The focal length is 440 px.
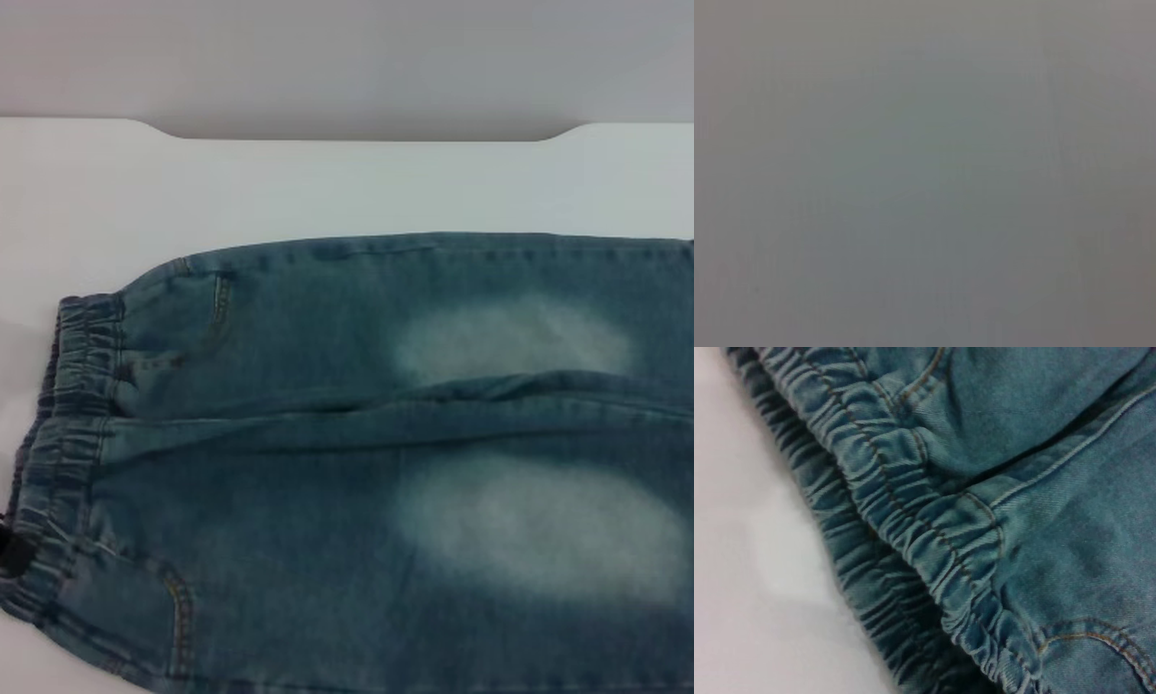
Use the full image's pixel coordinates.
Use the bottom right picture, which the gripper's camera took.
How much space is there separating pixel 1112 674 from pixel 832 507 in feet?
0.562

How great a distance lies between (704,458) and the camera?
0.183m

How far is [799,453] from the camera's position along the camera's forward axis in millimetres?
192

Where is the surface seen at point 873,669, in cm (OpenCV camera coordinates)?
(-2.1, 6.5, 19.7)

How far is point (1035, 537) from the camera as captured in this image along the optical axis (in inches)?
9.32

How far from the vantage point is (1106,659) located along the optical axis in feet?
0.775

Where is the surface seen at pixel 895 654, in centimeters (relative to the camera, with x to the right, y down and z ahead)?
(-1.1, 5.8, 19.5)

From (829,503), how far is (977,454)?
7.9 centimetres

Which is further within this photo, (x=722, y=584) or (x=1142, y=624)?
(x=1142, y=624)

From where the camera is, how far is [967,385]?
0.754 feet

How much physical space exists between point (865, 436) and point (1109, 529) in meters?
0.156

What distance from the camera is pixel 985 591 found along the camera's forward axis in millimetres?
204

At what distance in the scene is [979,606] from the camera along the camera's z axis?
0.660 ft

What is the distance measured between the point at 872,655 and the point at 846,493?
0.240ft

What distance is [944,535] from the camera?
19.4cm

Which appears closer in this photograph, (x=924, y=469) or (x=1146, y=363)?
(x=924, y=469)

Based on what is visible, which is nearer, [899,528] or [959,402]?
[899,528]
